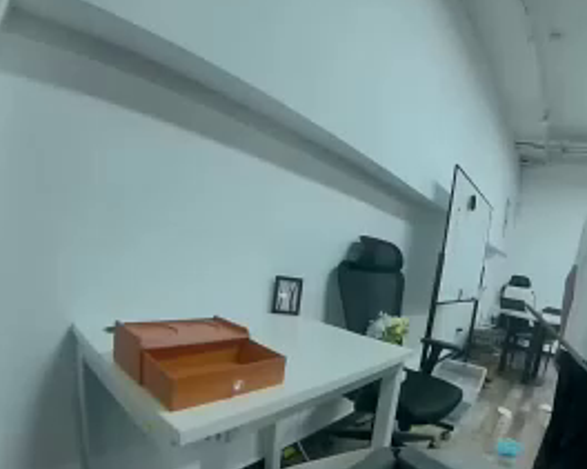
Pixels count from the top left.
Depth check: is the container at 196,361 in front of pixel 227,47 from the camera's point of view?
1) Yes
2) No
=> 1
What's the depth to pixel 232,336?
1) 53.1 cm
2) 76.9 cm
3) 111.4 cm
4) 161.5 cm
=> 2
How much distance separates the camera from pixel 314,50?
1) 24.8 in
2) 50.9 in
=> 2
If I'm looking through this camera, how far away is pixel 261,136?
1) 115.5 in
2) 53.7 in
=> 2
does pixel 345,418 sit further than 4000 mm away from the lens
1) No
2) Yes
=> 1
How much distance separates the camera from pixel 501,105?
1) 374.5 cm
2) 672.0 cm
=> 1
